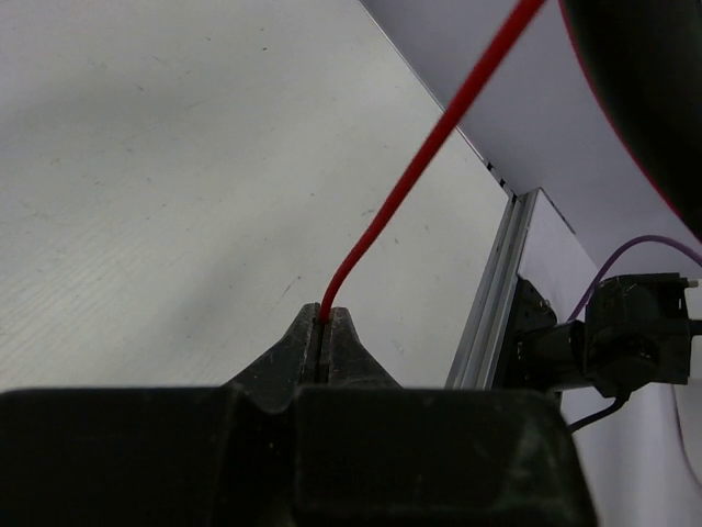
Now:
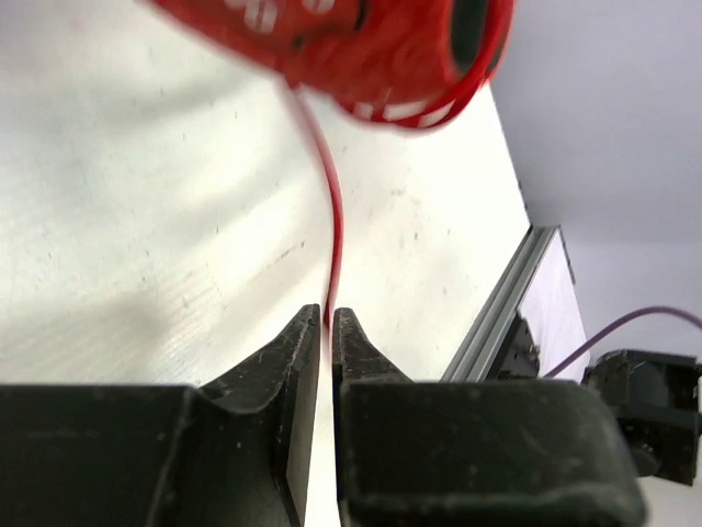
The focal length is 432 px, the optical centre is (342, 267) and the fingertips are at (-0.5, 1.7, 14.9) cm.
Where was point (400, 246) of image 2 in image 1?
[384, 252]
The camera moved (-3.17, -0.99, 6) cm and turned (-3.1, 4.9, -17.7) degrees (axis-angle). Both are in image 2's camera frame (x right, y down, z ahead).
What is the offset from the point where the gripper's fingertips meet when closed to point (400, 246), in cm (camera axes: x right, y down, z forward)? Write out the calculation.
In image 1: (384, 252)
Lens distortion: small
Corrected for the turn = (384, 252) rotated by (3.1, -4.9, 17.7) degrees = (354, 237)
Parallax in x = 354 - 400 = -46 px
Pixels from centre = 354 - 342 = 12 px
Depth = (focal length · move right - pixels from centre · move ahead) / parallax = (432 · (-3.17) - 12 · 6) / (-46) = (-1369.44 - 72) / (-46) = -1441.44 / (-46) = 31.3 cm
Right of the camera = (x - centre x) · depth / focal length = (400 - 342) · 31.3 / 432 = 4.2 cm
Down from the camera = (y - centre y) · depth / focal length = (246 - 267) · 31.3 / 432 = -1.5 cm
From the fingertips = (right, down, depth) - fingertips = (4.2, -1.5, 31.3) - (-0.5, 1.7, 14.9) = (4.7, -3.2, 16.4) cm
If I closed now, would that point be between the fingertips? no
